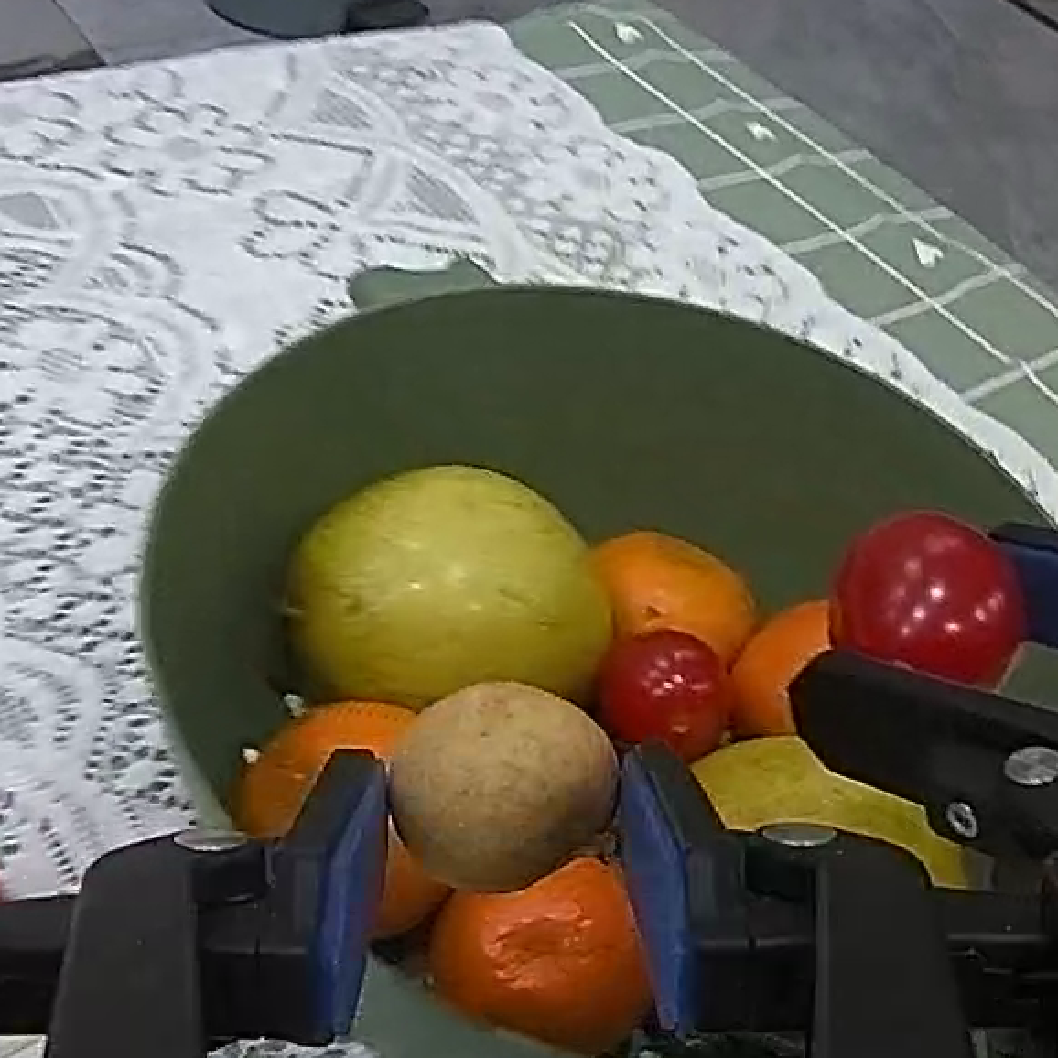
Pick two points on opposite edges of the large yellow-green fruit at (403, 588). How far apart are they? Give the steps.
Actual size ≈ 6.5 cm
Opposite edges: (286, 598), (595, 574)
Size in the image = sqrt((595 - 286)^2 + (598 - 574)^2) = 310 px
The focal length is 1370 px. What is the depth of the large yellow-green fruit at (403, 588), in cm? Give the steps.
Distance from the camera = focal length * actual size / size in the image = 1370 * 6.5 / 310 = 28.7 cm
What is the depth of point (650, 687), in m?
0.280
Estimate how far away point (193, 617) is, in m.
0.247
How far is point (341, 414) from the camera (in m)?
0.293
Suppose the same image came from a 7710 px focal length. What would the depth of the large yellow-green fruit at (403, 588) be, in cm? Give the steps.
Distance from the camera = focal length * actual size / size in the image = 7710 * 6.5 / 310 = 161.7 cm
